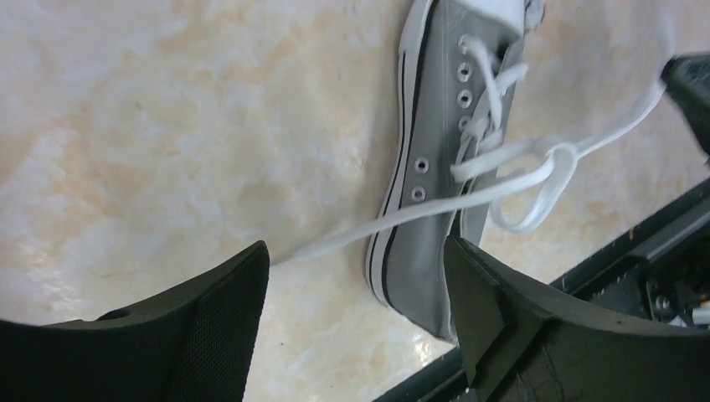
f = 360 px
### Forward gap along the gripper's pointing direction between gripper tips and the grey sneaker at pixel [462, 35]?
~13.4 centimetres

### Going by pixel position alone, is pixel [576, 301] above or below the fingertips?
below

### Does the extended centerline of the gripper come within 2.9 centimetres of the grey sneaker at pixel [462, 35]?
no

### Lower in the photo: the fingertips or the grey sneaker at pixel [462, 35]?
the fingertips

